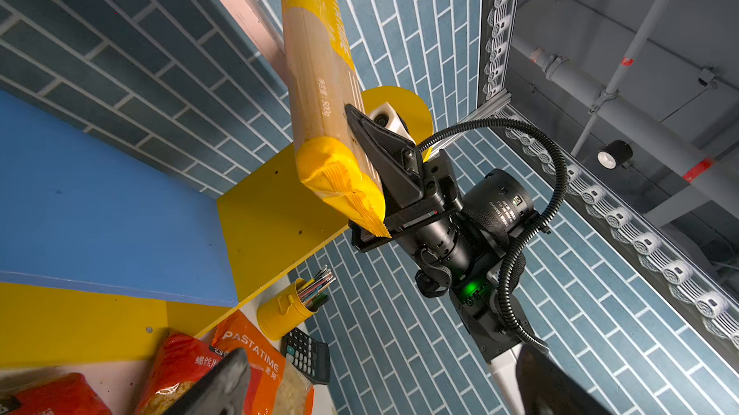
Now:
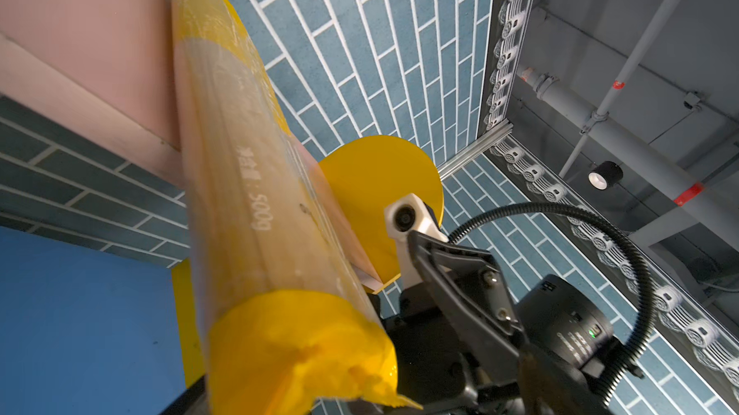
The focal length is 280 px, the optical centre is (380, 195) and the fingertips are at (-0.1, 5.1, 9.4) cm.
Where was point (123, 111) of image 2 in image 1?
[255, 13]
